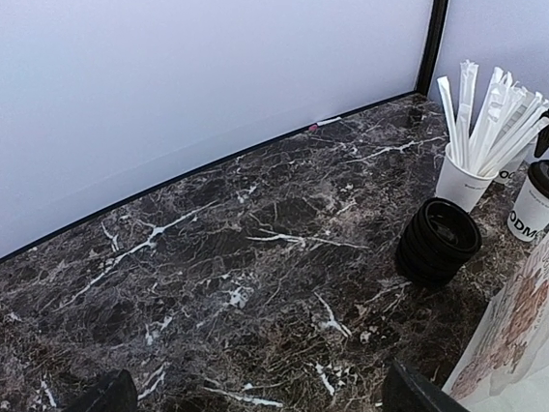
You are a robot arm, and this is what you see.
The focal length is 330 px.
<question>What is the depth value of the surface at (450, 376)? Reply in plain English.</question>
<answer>It's about 12.2 inches away.</answer>
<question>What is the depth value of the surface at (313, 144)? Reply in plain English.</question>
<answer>Its depth is about 24.3 inches.</answer>
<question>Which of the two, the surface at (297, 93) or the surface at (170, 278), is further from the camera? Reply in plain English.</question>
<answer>the surface at (297, 93)</answer>
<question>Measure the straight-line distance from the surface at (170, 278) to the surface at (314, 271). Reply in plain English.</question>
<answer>That's roughly 7.3 inches.</answer>
